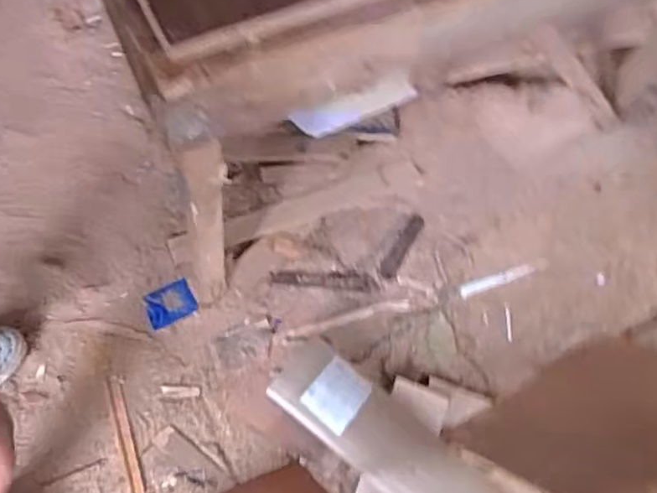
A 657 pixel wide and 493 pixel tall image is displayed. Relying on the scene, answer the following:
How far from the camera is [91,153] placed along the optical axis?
5.333 ft

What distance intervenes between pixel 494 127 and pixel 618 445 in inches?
32.06

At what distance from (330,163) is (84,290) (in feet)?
2.173

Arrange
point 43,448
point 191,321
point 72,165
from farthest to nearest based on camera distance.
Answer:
point 72,165 > point 191,321 > point 43,448

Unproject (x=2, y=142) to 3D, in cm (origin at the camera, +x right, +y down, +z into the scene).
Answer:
(-84.5, -27.0, 162.1)

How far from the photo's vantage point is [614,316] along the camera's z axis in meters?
1.654

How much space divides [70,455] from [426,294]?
865mm

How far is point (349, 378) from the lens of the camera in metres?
1.342

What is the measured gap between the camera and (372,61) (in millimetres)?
908

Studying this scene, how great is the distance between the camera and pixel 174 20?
2.172 feet

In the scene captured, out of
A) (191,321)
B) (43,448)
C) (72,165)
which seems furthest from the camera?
(72,165)

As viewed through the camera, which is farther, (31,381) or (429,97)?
(429,97)

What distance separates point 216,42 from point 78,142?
3.599ft

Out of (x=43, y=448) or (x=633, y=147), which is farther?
(x=633, y=147)

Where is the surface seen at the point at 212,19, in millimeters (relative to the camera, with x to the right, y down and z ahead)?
(-118, -225, 664)

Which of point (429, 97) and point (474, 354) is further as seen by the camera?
point (429, 97)

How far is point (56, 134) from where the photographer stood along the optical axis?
5.414 feet

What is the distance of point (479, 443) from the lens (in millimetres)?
1330

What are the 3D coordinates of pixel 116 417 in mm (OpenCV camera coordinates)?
(-456, 366, 1337)

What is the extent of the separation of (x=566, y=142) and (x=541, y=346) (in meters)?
0.495

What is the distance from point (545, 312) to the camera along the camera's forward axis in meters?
1.651

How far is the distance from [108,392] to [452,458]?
2.444 feet

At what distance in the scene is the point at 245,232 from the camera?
5.054ft
